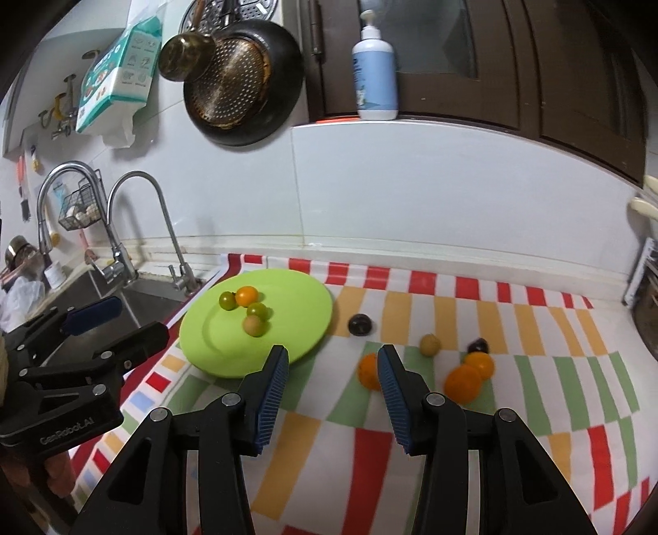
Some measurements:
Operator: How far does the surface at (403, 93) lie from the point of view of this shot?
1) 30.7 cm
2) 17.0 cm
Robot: 1) 30.7 cm
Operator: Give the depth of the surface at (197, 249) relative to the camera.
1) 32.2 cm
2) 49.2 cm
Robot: 2) 49.2 cm
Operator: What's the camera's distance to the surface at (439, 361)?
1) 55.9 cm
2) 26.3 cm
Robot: 2) 26.3 cm
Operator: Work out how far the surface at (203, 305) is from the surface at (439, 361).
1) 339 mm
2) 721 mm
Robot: 1) 339 mm
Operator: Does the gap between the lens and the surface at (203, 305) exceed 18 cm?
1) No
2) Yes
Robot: 2) Yes
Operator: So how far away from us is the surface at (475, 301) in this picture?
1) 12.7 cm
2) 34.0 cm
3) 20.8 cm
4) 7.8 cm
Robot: 2) 34.0 cm
